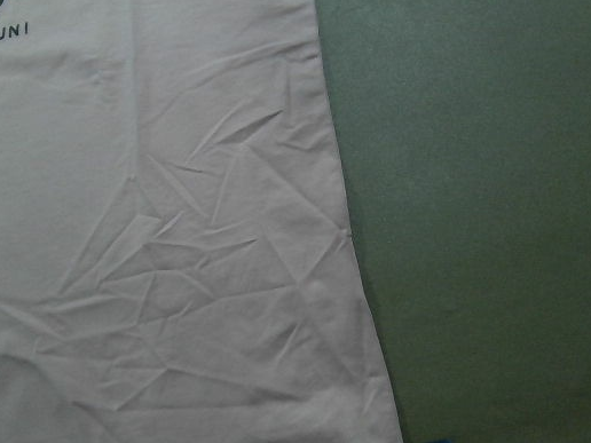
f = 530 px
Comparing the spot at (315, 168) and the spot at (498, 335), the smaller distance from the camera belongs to the spot at (498, 335).
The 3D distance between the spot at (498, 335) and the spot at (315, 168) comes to 120 millimetres.
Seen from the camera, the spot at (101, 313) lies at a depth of 274 millimetres.
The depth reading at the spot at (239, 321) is 262 millimetres.
